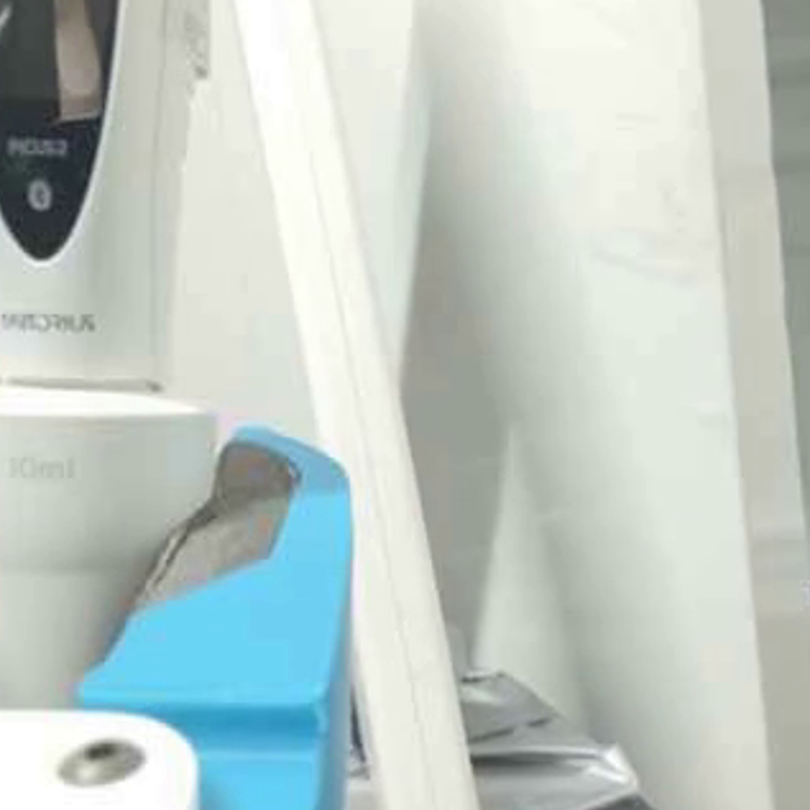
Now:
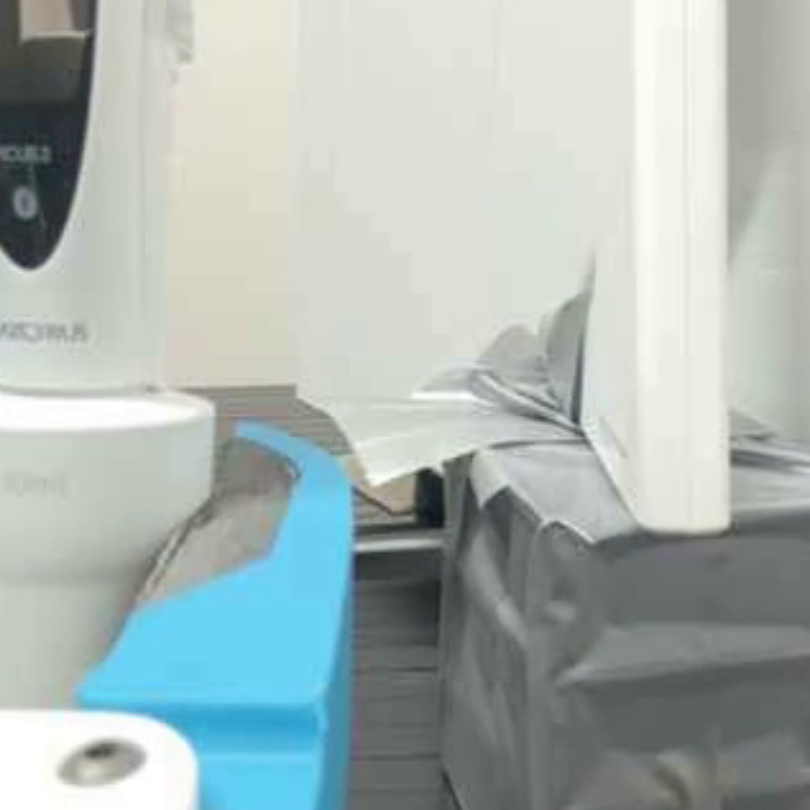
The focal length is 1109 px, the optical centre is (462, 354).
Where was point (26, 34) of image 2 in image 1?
moved
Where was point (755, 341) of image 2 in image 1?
[528, 608]
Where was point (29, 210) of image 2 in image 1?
moved
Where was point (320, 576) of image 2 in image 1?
on the gripper
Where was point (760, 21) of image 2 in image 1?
[467, 320]
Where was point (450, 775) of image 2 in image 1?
out of view
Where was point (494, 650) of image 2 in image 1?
out of view
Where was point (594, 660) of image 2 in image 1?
out of view
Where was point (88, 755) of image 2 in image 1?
on the gripper
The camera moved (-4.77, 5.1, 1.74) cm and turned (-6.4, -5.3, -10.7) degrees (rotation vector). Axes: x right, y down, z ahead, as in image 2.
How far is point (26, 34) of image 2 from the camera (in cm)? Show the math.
In image 1: it moved, so can't triangulate
Depth by eye ≈ 10.4 cm
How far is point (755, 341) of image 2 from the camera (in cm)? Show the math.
In image 1: (528, 608)
Lens distortion: small
With the camera's turn undone = (528, 608) rotated by (6.4, 5.3, 10.7) degrees = (592, 500)
Disparity in x = 592 - 755 = -163 px
Pixels from centre = 592 - 462 = 130 px
Depth = (focal length · move right - pixels from centre · move ahead) / disparity = (1109 · (-4.77) - 130 · 1.74) / (-163) = (-5289.93 - 226.2) / (-163) = -5516.13 / (-163) = 33.8 cm
